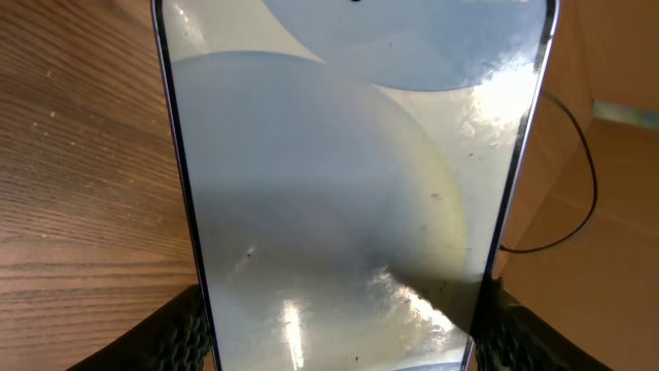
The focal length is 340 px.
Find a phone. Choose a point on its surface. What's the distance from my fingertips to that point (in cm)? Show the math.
Where the fingertips would meet: pixel (327, 304), depth ≈ 9.5 cm
Phone: pixel (351, 102), depth ≈ 6.8 cm
Forward = object depth - fingertip depth = 6.8 - 9.5 = -2.7 cm
Right of the fingertips ≈ 0.5 cm
Down from the fingertips ≈ -5.1 cm
Straight-line distance = √(forward² + right² + down²) = √((-2.7)² + 0.5² + (-5.1)²) = 5.8 cm
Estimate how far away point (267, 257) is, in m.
0.085
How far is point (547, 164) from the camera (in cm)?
73.6
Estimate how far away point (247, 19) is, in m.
0.061
